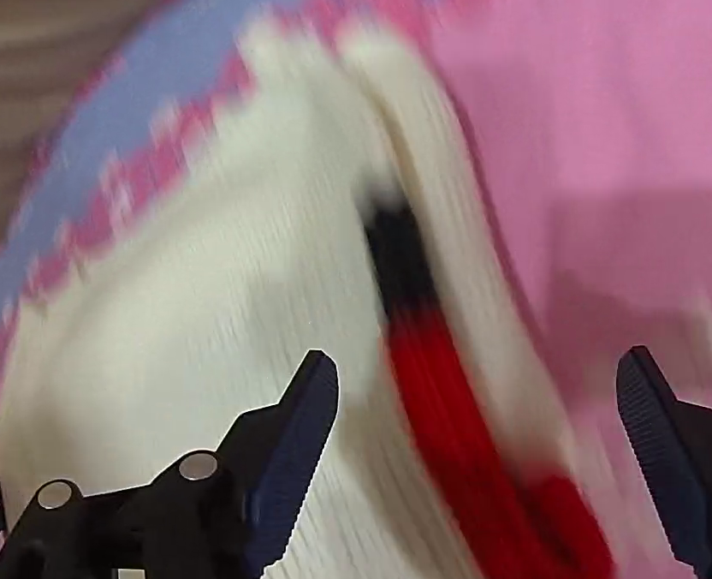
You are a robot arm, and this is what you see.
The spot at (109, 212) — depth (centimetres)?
40.9 centimeters.
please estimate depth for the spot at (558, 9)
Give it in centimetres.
18.8 centimeters.
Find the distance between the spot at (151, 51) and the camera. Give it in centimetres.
45.5 centimeters.
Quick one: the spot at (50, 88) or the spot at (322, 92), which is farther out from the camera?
The spot at (50, 88).
